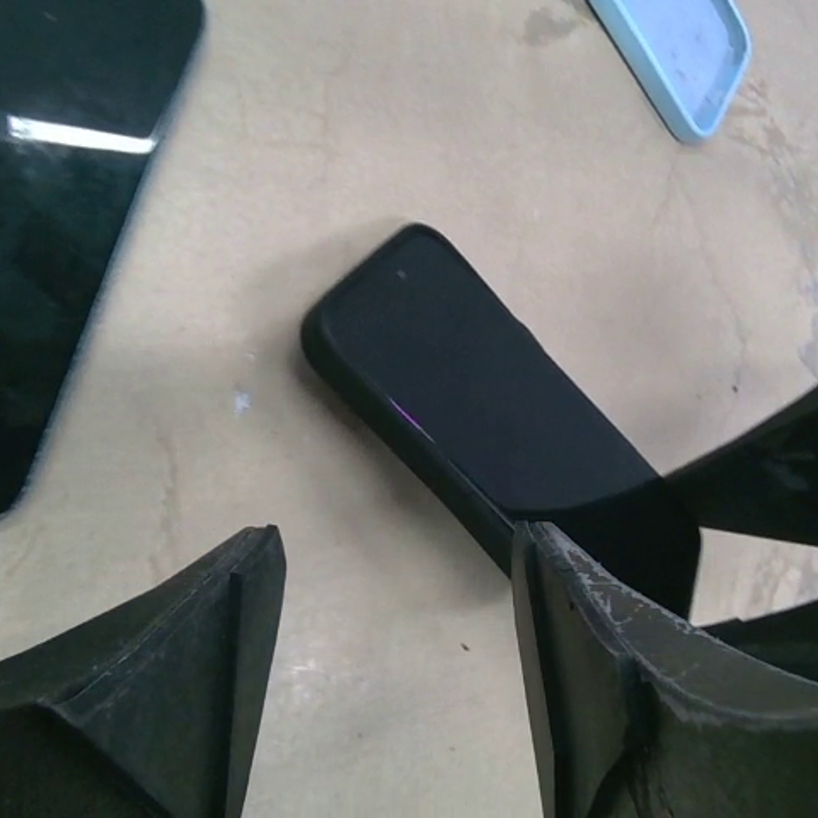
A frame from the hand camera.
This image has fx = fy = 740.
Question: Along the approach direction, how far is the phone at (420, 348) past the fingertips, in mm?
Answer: 82

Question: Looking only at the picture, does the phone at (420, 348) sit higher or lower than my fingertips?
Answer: higher

